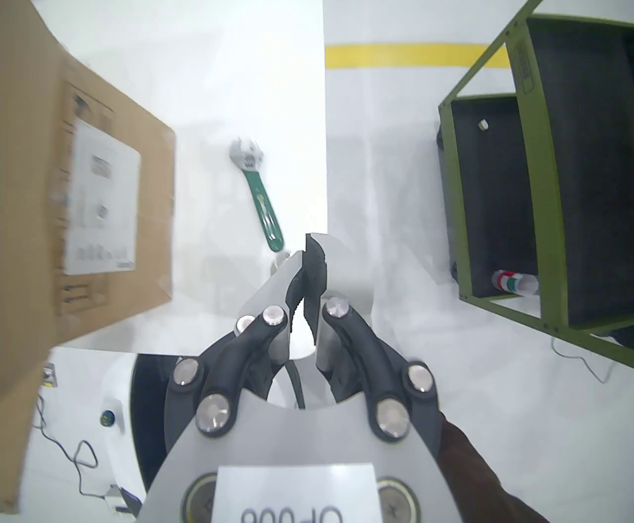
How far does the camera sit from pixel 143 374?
666 millimetres

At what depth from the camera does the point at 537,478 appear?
857 mm

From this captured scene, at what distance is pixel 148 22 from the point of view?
1.022 ft

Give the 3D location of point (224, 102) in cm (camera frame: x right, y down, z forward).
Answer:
(-11.4, -20.3, 31.0)

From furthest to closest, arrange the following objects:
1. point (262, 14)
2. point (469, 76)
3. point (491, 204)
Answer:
point (491, 204) → point (469, 76) → point (262, 14)

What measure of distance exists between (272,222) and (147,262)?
15.6cm

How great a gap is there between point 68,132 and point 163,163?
0.412 feet

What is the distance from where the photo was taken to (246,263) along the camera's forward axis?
320 mm

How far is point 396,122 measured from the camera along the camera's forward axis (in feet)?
2.889

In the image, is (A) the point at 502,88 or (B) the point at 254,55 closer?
(B) the point at 254,55

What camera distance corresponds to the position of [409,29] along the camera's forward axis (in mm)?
866

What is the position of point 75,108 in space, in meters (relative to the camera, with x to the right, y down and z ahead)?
(-0.192, -0.121, 0.180)

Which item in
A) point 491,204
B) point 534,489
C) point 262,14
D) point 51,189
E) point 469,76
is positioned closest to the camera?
point 51,189

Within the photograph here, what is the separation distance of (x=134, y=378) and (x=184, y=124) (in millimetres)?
695

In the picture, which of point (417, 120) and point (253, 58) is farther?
point (417, 120)

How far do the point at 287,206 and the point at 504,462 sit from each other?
53.53 inches

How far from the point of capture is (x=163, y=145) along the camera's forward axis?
0.298m

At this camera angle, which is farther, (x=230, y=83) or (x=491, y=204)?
(x=491, y=204)

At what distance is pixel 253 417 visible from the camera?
58 mm

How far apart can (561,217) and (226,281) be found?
0.620 meters

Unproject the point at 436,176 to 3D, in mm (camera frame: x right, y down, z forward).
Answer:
(479, -295, 875)

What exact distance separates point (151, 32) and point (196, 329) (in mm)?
429

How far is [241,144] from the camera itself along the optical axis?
30.7cm
